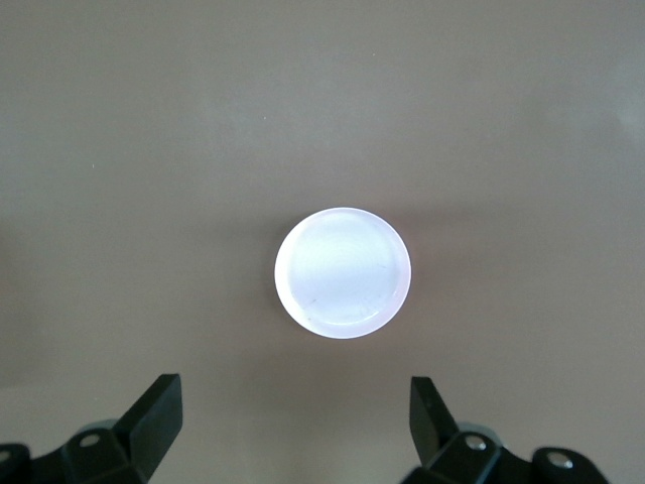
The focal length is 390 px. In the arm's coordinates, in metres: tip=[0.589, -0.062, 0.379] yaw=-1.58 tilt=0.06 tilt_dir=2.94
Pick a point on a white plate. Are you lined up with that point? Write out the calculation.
White plate: at (344, 272)
Going straight down, the gripper lands at: (317, 240)
Gap right in the picture: about 0.036 m
Gap up in the picture: about -0.047 m
Picture right, in the arm's axes = (cos(yaw), sin(yaw)) = (cos(-1.58), sin(-1.58)) = (-0.009, -1.000)
Picture up, in the arm's axes = (-sin(yaw), cos(yaw)) = (1.000, -0.009)
Move = gap right * picture right + gap up * picture up = 0.036 * (-0.009, -1.000) + (-0.047) * (1.000, -0.009) = (-0.047, -0.036) m
Target = tip + move = (0.589, -0.062) + (-0.047, -0.036) = (0.542, -0.098) m
Distance to move = sqrt((-0.047)^2 + (-0.036)^2) = 0.059 m
Lined up (within 0.02 m)? 0.059 >= 0.02, so no
